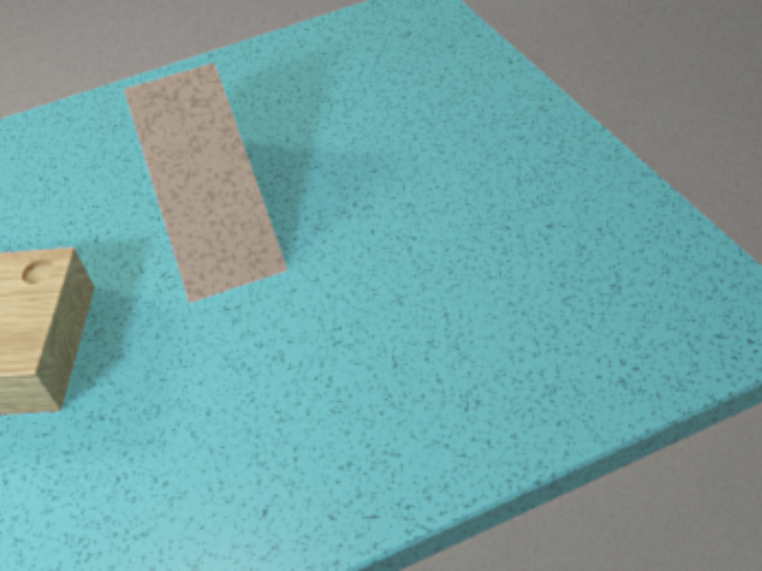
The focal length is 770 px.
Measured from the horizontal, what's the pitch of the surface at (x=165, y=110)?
27°
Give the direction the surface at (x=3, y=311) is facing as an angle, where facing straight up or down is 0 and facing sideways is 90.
0°
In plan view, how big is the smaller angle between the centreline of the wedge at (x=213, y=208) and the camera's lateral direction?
69°
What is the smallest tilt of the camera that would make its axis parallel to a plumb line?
40°
